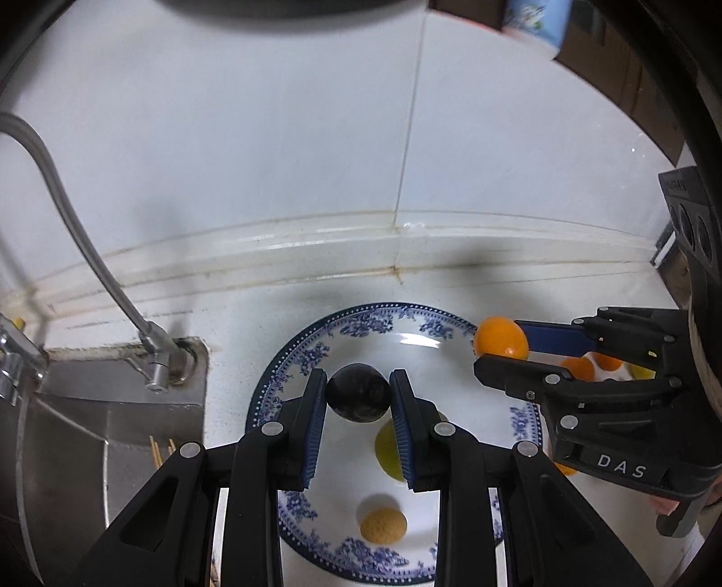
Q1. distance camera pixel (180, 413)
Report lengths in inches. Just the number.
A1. 7.5

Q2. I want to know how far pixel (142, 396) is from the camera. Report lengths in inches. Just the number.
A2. 7.7

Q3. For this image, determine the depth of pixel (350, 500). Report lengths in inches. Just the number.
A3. 5.8

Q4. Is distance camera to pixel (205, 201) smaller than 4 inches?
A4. No.

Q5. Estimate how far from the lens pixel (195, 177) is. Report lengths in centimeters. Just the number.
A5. 17.8

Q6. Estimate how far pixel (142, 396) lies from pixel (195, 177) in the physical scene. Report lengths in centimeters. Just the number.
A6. 20.3

